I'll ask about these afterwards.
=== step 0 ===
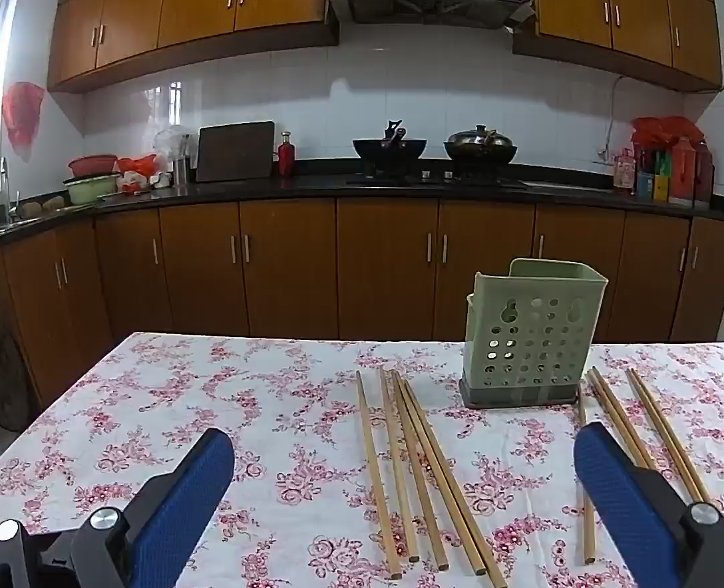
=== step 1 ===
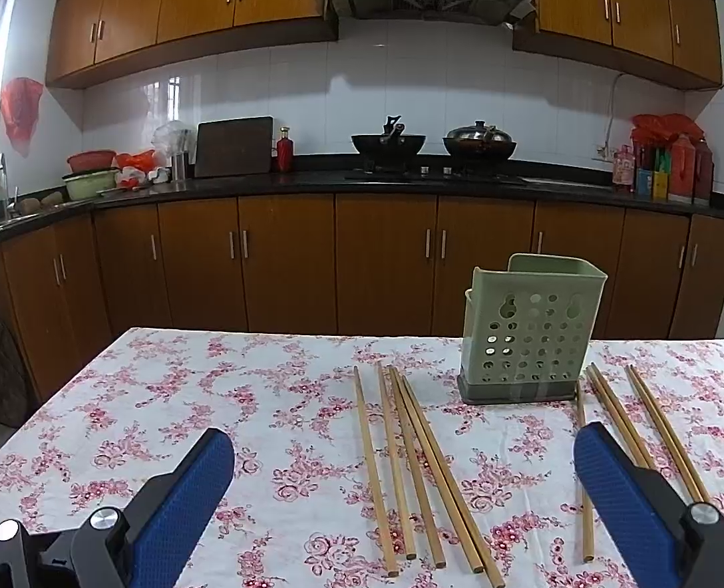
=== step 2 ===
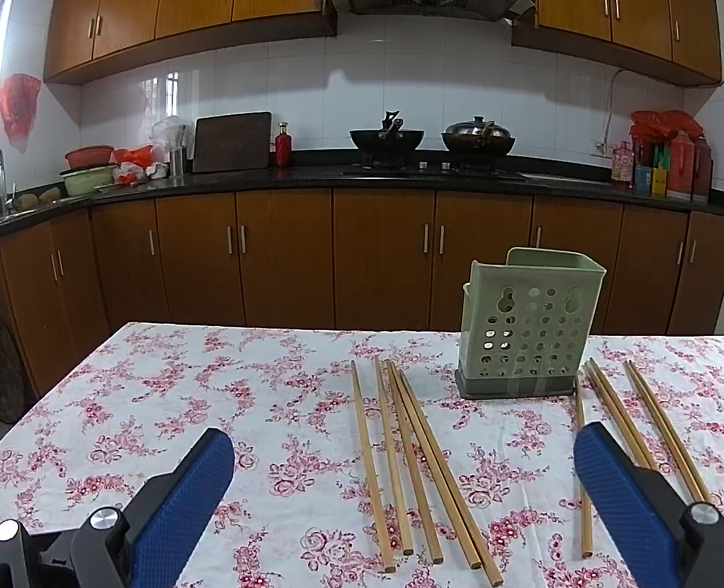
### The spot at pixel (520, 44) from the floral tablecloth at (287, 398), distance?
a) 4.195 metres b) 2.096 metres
b

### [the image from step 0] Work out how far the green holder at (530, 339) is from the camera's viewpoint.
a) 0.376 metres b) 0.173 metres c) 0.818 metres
a

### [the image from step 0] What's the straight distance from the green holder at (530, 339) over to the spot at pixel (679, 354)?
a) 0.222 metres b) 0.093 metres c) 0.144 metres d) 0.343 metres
d

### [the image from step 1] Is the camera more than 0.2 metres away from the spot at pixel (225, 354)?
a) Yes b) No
a

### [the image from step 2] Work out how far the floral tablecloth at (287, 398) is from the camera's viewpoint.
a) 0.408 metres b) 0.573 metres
a

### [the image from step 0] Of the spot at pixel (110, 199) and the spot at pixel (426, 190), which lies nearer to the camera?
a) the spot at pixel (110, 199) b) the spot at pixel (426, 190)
b

